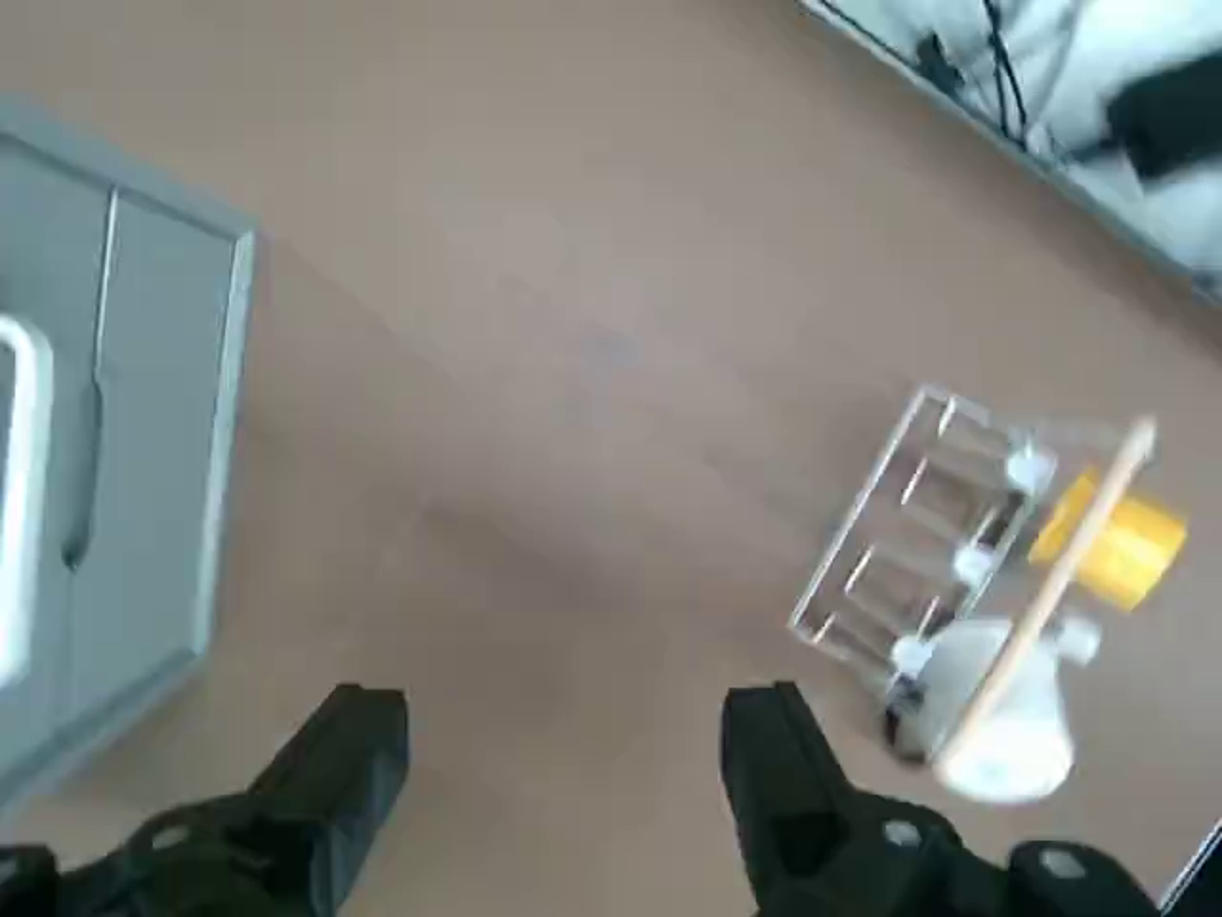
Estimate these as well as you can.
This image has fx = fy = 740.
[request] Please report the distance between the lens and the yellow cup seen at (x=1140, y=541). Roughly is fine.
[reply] ~0.46 meters
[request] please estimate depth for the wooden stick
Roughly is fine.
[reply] ~0.45 meters
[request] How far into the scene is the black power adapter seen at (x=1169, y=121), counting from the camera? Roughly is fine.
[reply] ~0.57 meters
